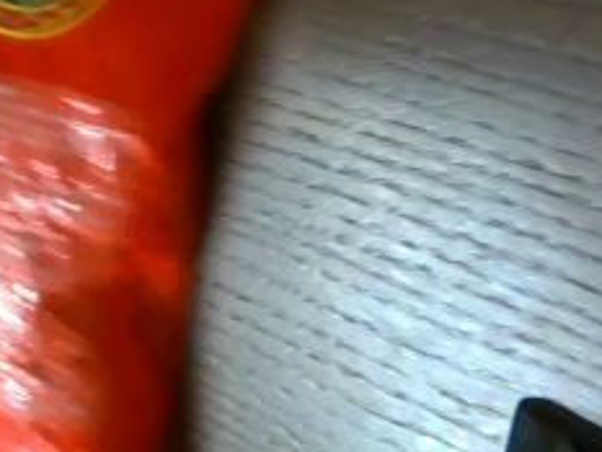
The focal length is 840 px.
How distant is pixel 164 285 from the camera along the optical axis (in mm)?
143

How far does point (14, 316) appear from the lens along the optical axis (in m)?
0.14

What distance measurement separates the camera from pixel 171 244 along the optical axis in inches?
5.46

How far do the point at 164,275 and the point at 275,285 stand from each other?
0.067 feet

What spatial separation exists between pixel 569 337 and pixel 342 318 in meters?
0.03

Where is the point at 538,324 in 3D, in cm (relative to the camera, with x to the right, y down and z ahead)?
(3.3, 1.4, 13.3)

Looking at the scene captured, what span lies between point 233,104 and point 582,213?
0.175 ft

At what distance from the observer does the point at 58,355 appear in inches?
5.61

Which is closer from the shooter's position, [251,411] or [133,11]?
[133,11]

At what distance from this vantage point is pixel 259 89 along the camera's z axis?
0.451 feet

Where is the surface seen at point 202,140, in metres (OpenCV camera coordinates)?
(-0.017, -0.015, 0.146)

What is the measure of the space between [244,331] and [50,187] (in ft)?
0.16

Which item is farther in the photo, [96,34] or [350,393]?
[350,393]

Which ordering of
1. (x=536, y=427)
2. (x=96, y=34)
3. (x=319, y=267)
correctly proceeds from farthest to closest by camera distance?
(x=319, y=267), (x=96, y=34), (x=536, y=427)

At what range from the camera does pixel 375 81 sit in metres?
0.13

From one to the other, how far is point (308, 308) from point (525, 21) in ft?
0.19

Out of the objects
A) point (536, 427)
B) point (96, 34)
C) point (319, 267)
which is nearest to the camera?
point (536, 427)

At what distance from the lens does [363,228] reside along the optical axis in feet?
0.46

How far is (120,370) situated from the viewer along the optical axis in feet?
0.48

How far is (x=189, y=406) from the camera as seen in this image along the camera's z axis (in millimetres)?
171

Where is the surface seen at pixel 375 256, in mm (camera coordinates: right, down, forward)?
(11, 5, 140)

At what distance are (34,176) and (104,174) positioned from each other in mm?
12
